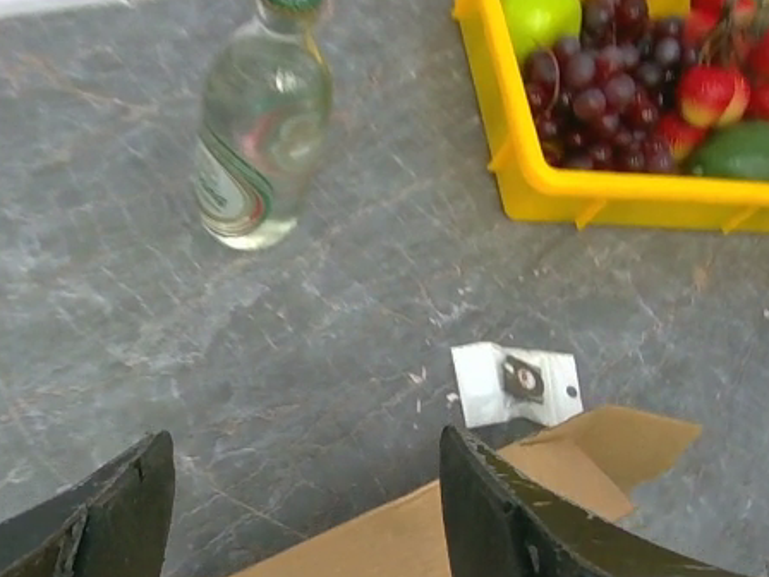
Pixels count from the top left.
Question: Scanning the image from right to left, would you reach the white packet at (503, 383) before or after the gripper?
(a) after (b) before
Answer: (b)

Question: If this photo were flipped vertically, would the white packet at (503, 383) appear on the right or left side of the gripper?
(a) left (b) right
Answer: (b)

